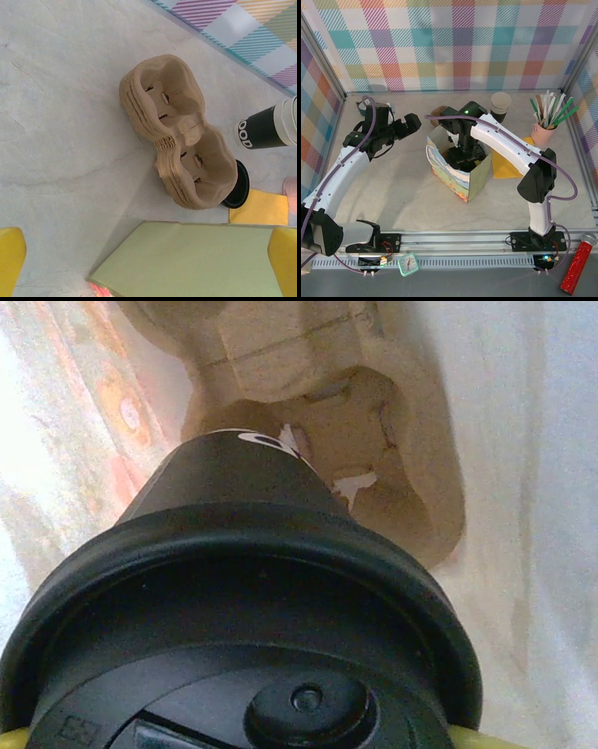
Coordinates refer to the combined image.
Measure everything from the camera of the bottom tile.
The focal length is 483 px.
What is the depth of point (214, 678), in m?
0.068
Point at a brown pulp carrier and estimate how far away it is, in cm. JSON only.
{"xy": [347, 423], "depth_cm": 19.3}
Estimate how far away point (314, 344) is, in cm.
17.1
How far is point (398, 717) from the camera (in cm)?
7.1
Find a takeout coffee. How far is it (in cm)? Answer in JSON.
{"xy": [237, 645], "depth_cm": 6.1}
